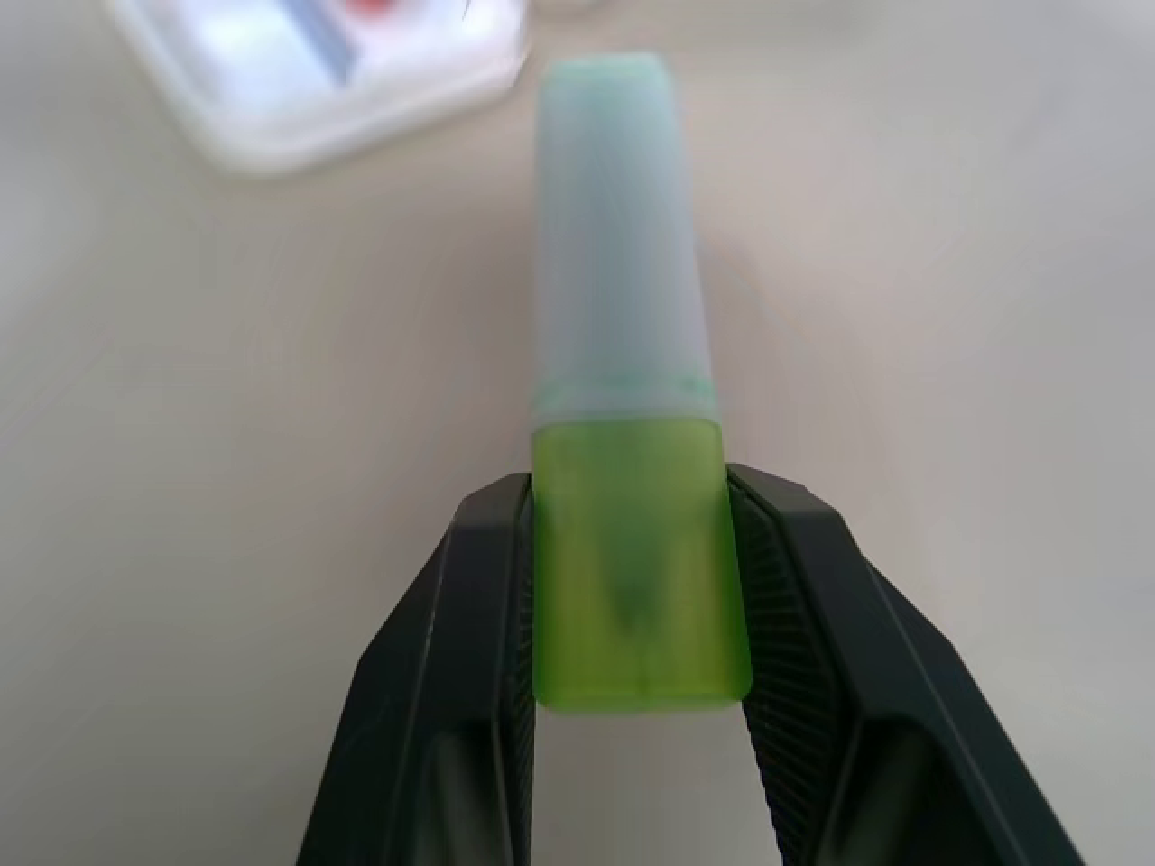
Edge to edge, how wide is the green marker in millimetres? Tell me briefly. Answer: Around 23 mm, I'd say.
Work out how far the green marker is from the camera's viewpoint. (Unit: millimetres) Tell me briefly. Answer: Looks like 80 mm.
